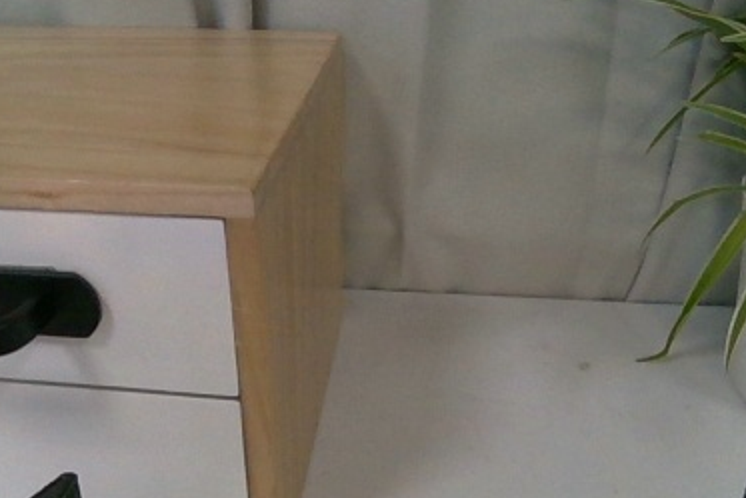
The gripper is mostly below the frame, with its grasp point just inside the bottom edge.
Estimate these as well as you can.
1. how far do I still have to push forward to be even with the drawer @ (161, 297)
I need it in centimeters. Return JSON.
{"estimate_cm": 18.9}
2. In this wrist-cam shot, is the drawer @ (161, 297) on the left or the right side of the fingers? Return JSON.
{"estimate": "left"}
